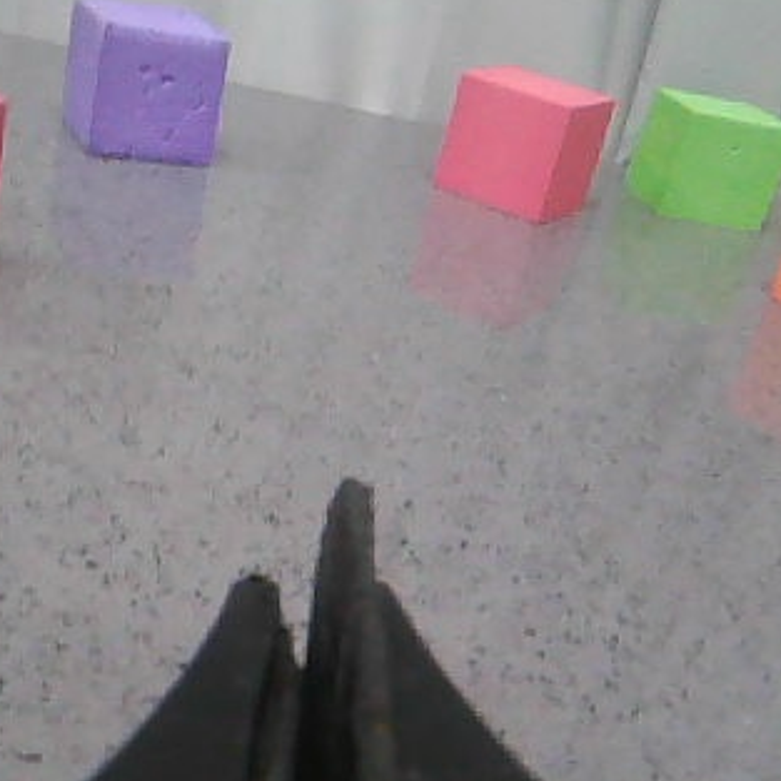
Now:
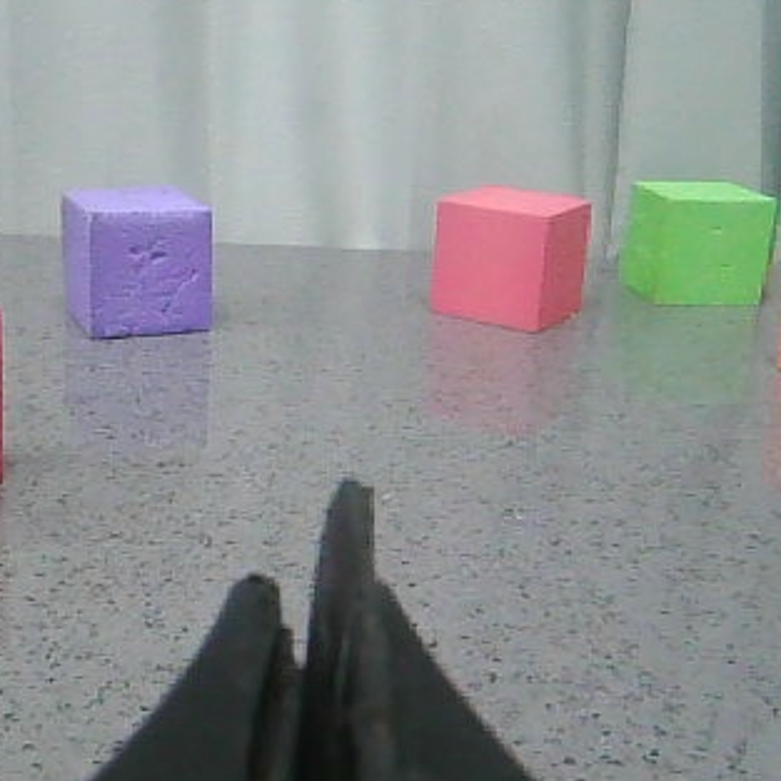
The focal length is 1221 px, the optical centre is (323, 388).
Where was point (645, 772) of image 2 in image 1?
[603, 654]
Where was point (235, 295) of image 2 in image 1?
[238, 135]
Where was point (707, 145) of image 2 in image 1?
[736, 65]
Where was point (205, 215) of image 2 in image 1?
[223, 45]
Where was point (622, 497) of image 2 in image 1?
[607, 395]
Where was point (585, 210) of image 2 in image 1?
[607, 108]
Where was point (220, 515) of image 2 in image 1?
[205, 348]
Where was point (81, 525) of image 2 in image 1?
[62, 333]
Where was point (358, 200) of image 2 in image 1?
[374, 62]
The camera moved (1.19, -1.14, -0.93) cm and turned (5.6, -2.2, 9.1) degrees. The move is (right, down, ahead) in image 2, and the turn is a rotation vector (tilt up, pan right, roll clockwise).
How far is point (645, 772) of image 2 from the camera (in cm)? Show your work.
Same point in image 1: (603, 654)
Lens distortion: small
Corrected for the turn = (603, 654) rotated by (-5.6, 2.2, -9.1) degrees = (710, 731)
Parallax in x = 710 - 645 = 65 px
Pixels from centre = 710 - 323 = 387 px
Depth = (focal length * move right - pixels from centre * move ahead) / parallax = (1221 * 1.19 - 387 * (-0.93)) / 65 = (1452.99 - (-359.91)) / 65 = 1812.9 / 65 = 27.9 cm
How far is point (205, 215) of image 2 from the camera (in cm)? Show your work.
Same point in image 1: (223, 45)
Lens distortion: small
Corrected for the turn = (223, 45) rotated by (-5.6, 2.2, -9.1) degrees = (229, 187)
Parallax in y = 187 - 215 = -28 px
Pixels from centre = 187 - 388 = -201 px
Depth = (focal length * move down - pixels from centre * move ahead) / parallax = (1221 * (-1.14) - (-201) * (-0.93)) / (-28) = (-1391.94 - 186.93) / (-28) = -1578.87 / (-28) = 56.4 cm
